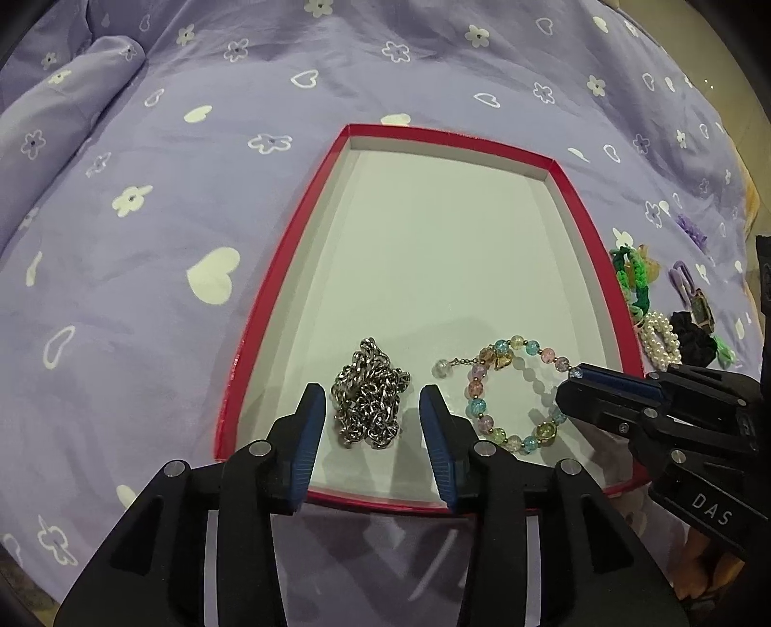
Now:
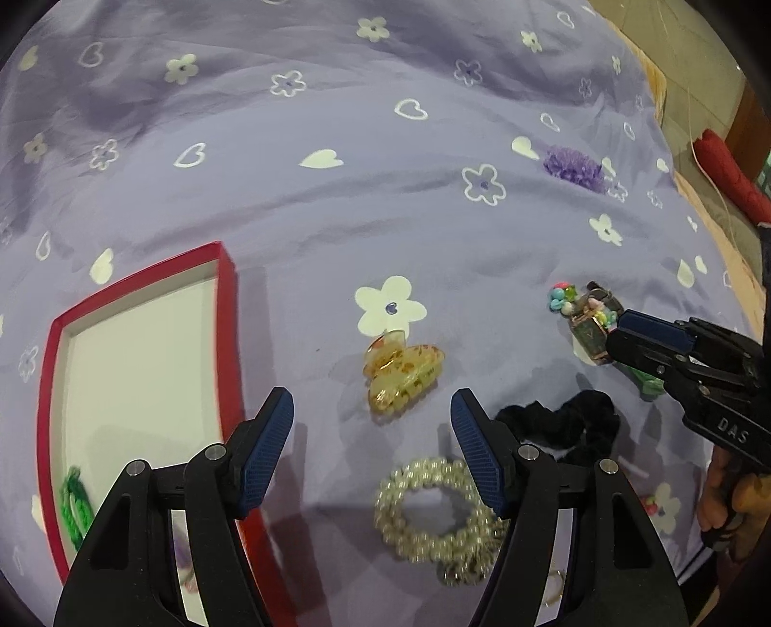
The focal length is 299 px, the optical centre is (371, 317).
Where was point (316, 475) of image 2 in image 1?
hidden
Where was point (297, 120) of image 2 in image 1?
[555, 121]
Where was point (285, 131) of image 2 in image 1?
[550, 124]
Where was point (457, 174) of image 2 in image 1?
[643, 202]
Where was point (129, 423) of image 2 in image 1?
[468, 221]
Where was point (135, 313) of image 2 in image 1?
[460, 163]
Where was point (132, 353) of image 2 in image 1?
[465, 184]
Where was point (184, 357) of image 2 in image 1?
[523, 206]
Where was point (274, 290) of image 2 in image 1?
hidden
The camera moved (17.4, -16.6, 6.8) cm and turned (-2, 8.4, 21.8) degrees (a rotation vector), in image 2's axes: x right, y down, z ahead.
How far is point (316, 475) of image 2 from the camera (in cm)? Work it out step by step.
Match in image 1: hidden, so can't triangulate
Depth ~ 13.5 cm
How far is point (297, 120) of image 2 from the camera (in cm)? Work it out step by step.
Match in image 1: (555, 121)
Lens distortion: too large to triangulate
Depth ~ 25.4 cm
